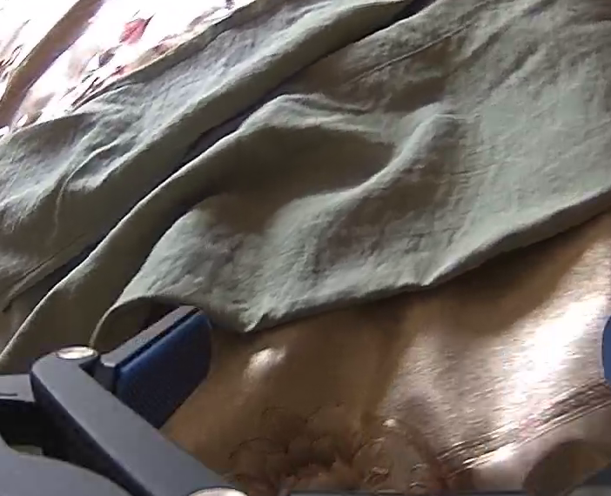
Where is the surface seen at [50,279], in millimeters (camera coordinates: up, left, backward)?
(-20, 137, -328)

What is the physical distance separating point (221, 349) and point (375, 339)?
5.7cm

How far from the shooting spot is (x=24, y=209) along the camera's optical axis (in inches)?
13.53

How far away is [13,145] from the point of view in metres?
0.398

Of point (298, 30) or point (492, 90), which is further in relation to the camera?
point (298, 30)

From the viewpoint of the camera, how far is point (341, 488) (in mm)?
207

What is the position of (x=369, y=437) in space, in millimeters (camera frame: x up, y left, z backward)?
(-63, -20, -208)

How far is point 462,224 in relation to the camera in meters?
0.227

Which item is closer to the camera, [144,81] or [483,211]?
[483,211]

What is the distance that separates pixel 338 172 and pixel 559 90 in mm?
96

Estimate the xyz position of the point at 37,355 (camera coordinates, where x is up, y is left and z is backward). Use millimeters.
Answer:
(-52, 126, -283)

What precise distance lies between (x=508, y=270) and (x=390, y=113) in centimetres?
10.9

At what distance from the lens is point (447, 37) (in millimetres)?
280

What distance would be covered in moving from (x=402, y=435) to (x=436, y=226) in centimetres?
7.6

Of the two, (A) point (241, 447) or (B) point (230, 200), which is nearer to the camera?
(A) point (241, 447)

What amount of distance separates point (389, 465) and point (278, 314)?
0.065m

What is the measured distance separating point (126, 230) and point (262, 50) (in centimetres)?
12.7

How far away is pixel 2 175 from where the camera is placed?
0.384 m

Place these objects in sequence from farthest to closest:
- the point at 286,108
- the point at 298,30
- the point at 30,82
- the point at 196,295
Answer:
the point at 30,82 > the point at 298,30 > the point at 286,108 > the point at 196,295

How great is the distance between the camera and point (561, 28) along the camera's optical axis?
234 millimetres

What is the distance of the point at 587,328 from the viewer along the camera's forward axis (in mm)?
180

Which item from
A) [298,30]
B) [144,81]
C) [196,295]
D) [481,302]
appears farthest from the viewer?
[144,81]

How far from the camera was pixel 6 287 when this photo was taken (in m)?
0.335
